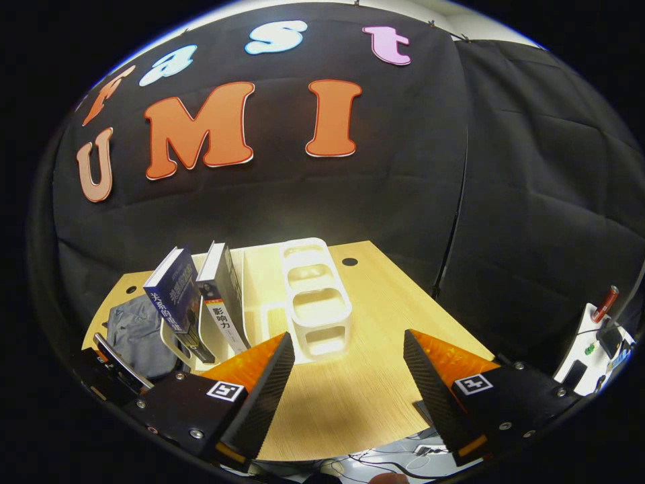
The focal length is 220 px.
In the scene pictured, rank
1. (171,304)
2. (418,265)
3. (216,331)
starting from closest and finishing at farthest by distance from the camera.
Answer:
(171,304) < (216,331) < (418,265)

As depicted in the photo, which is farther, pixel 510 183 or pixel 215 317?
pixel 510 183

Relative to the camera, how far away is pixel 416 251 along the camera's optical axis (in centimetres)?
102.5

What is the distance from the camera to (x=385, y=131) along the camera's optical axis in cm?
69.9

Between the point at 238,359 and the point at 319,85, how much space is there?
0.828 m

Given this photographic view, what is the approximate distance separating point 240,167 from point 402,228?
2.409ft

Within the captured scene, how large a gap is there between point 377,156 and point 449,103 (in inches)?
20.04

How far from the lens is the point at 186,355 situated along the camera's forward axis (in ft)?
1.086

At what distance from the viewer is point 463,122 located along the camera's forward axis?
706 mm

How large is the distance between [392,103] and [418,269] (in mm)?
937

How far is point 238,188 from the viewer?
67.3 centimetres

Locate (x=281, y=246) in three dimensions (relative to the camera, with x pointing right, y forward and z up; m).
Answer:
(-0.094, 0.495, -0.011)

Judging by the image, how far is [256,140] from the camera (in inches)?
24.03

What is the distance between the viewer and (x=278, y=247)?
507mm

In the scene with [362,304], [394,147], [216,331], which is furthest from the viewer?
[394,147]

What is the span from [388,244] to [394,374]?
2.381 feet

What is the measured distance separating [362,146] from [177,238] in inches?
30.84

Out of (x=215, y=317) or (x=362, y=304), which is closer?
(x=215, y=317)

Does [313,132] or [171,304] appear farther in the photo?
[313,132]

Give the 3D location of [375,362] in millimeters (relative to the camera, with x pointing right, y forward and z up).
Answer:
(100, 360, -273)

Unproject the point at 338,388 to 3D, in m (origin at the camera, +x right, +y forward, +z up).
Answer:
(0.024, 0.310, -0.304)

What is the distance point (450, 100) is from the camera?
2.119ft

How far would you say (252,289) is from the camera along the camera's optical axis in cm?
53.5
